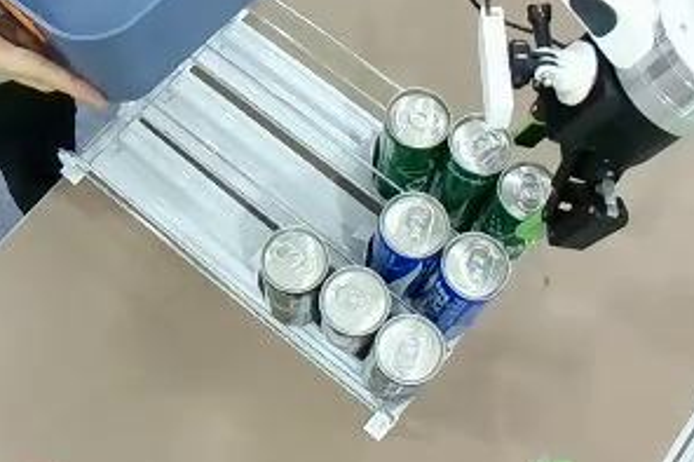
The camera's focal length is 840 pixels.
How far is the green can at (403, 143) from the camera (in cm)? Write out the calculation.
Actual span ≈ 5.1 cm
Edges: (381, 136), (444, 156)
Apparent span = √((444 - 381)² + (156 - 136)²) = 66 px
Depth = focal length × actual span / apparent span = 840 × 5.1 / 66 = 64.9 cm
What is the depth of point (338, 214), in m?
0.76
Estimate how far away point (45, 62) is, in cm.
52.6
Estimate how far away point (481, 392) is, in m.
0.71
